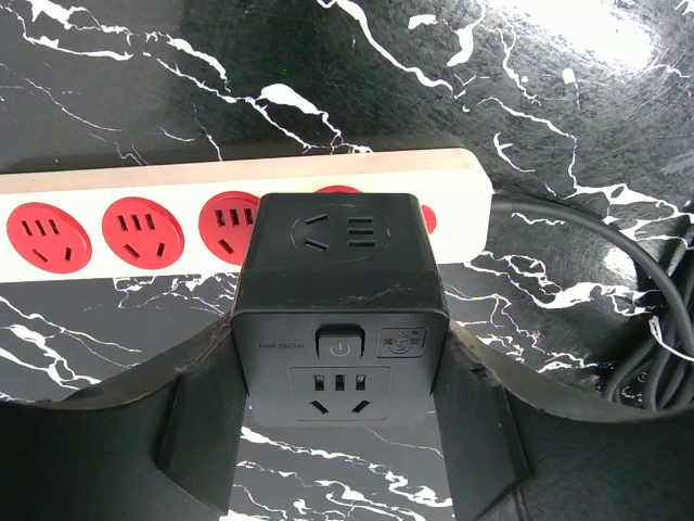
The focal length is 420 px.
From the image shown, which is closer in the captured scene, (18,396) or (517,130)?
(517,130)

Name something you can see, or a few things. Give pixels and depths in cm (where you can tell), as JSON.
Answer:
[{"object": "white power strip", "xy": [130, 223], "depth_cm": 18.6}, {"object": "black cord", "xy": [608, 232]}, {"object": "plug", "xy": [338, 315], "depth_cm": 11.2}]

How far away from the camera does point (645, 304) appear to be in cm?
24.5

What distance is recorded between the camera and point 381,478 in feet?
1.119

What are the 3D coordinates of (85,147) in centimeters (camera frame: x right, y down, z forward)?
(-12.6, -5.6, 20.0)

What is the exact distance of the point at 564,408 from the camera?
0.064m

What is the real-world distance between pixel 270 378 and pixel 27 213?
14.4cm

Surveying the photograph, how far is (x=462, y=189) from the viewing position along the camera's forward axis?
0.178 m

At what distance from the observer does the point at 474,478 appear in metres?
0.096

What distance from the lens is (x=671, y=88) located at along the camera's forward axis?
18.3cm

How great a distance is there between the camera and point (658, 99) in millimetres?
185

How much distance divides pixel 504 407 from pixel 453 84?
0.490 feet

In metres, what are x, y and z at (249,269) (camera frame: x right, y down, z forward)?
(-0.029, 0.002, 0.123)

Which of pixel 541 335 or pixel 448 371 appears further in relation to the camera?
pixel 541 335

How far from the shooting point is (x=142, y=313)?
9.98 inches

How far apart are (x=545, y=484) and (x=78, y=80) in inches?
8.80

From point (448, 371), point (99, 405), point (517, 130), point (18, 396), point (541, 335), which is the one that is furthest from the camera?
point (18, 396)

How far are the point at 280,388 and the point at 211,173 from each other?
106 millimetres
